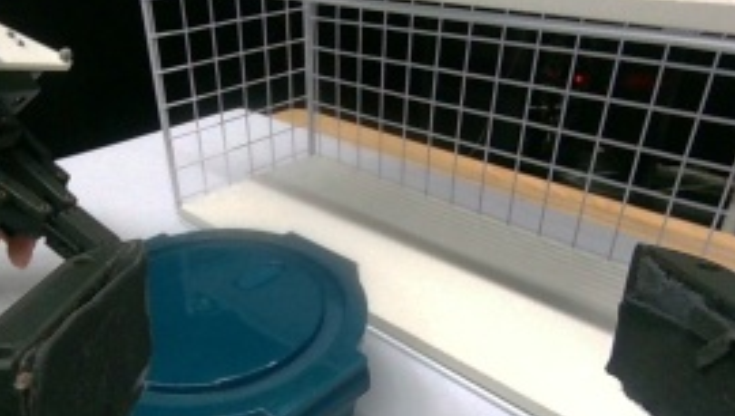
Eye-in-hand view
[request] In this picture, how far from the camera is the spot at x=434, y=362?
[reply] About 32.9 centimetres
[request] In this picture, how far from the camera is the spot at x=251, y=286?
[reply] About 27.7 centimetres
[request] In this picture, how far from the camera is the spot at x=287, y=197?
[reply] About 49.0 centimetres
